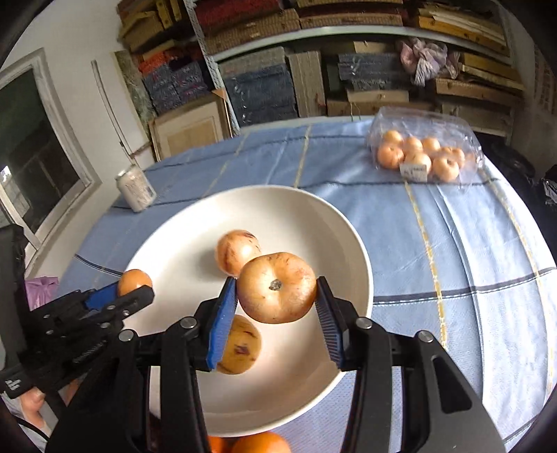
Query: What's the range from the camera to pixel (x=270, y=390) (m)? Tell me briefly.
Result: The depth is 0.119 metres.
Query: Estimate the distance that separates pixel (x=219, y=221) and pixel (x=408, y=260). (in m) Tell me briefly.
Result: Approximately 0.218 metres.
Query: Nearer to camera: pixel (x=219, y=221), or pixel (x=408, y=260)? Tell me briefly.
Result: Pixel (x=408, y=260) is the nearer one.
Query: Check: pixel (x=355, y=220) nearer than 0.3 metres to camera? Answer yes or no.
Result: Yes.
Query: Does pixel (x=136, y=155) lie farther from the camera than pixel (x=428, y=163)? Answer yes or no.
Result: Yes.
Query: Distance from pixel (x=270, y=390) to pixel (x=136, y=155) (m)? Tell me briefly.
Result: Approximately 1.619 metres.
